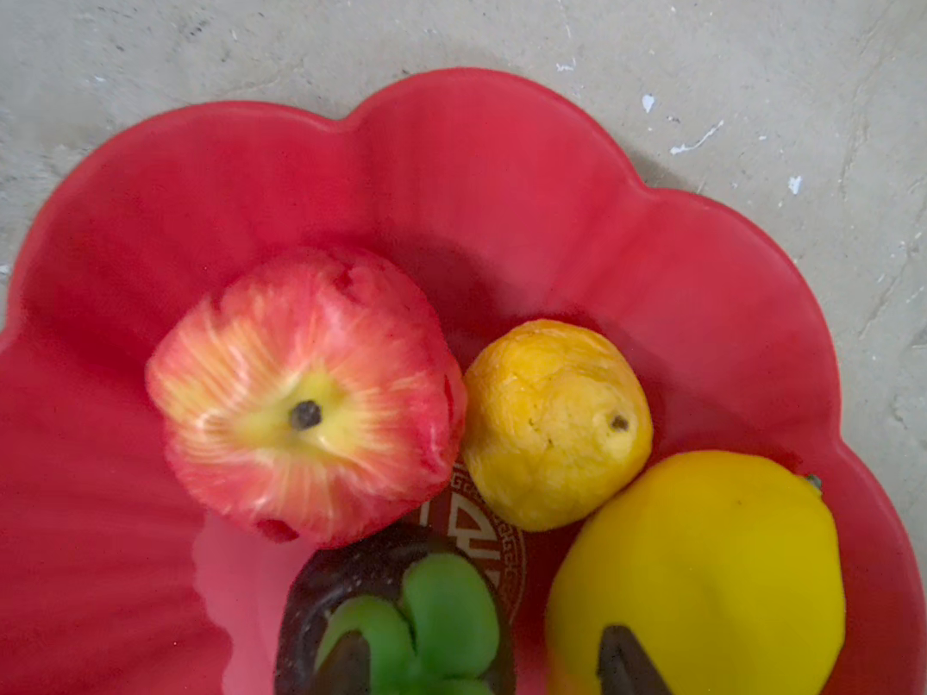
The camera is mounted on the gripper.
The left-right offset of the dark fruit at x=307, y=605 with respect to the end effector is 4 cm to the left.
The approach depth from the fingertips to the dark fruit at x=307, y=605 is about 3 cm.
